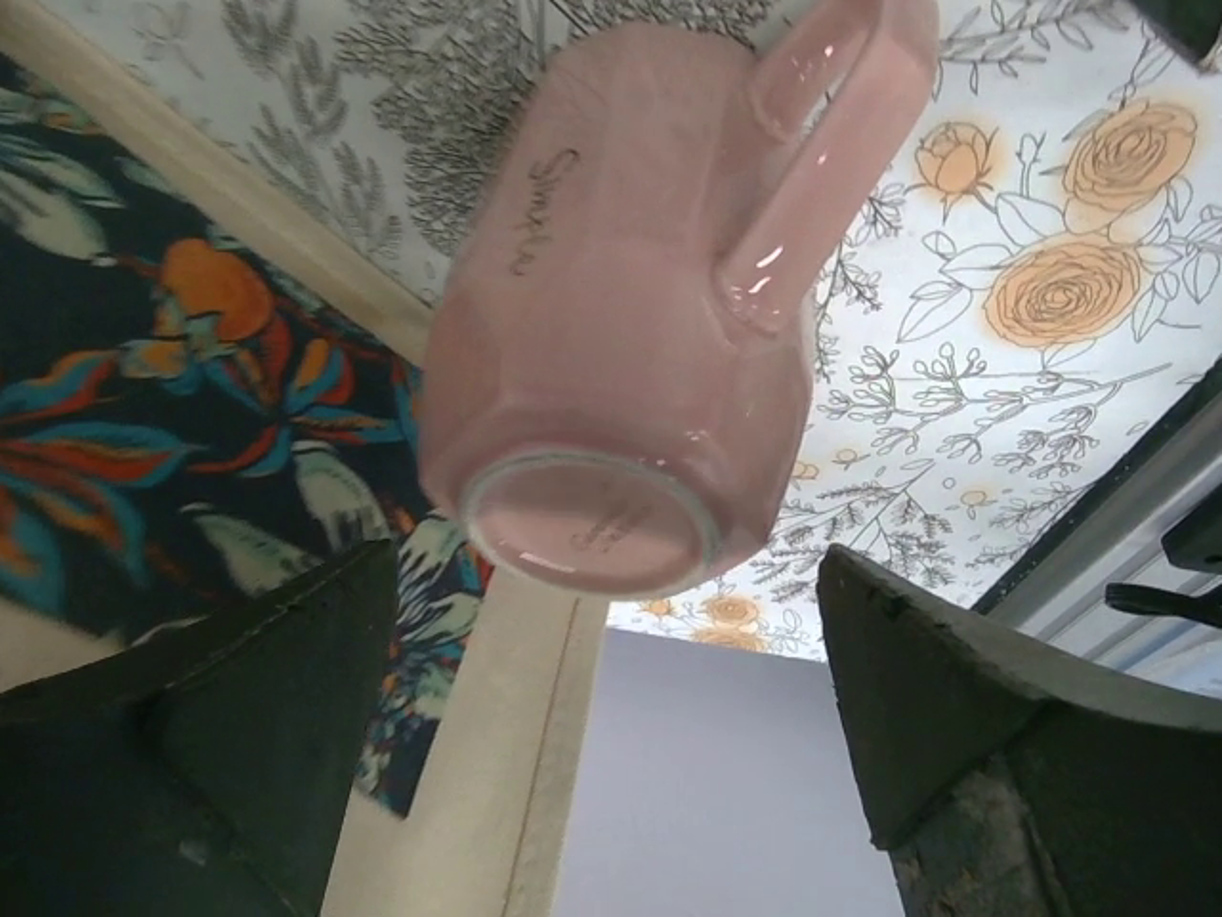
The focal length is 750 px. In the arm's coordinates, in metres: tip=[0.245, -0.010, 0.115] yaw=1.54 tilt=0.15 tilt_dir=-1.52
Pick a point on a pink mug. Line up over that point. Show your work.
Pink mug: at (617, 405)
Where the gripper would land: (604, 562)
Error right in the picture ≈ 0.003 m
Error up in the picture ≈ 0.047 m
Picture right, in the arm's axes = (cos(yaw), sin(yaw)) = (cos(1.54), sin(1.54)) = (0.031, 1.000)
Picture up, in the arm's axes = (-sin(yaw), cos(yaw)) = (-1.000, 0.031)
Move = error right * picture right + error up * picture up = 0.003 * (0.031, 1.000) + 0.047 * (-1.000, 0.031) = (-0.047, 0.004) m
New position = tip + move = (0.245, -0.010) + (-0.047, 0.004) = (0.198, -0.006) m
Distance to move = sqrt((-0.047)^2 + 0.004^2) = 0.047 m
Already lined up (within 0.02 m)? 0.047 >= 0.02, so no
